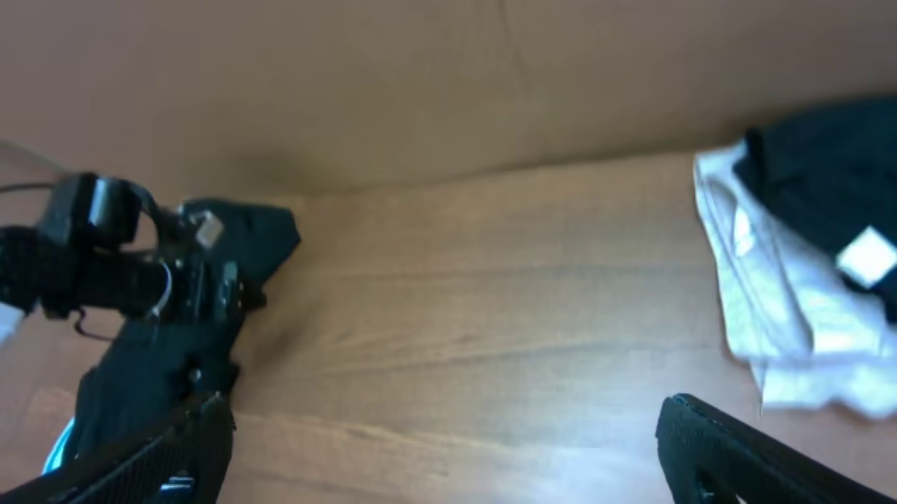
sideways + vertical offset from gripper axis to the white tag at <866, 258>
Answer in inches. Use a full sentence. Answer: Aligning the claw with the white tag at <866, 258> in the gripper's frame takes 13 in right and 3 in down.
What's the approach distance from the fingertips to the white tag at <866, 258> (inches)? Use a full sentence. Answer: The approach-axis offset between the TCP and the white tag at <866, 258> is 9 in.
